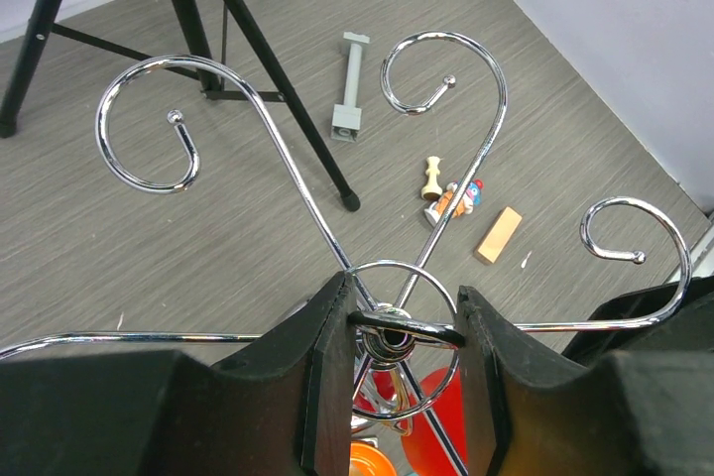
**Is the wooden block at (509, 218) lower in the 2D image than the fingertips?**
no

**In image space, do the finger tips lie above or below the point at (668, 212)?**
below

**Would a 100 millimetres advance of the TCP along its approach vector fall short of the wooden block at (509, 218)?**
yes

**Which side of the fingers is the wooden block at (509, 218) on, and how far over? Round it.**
right: 0.11 metres

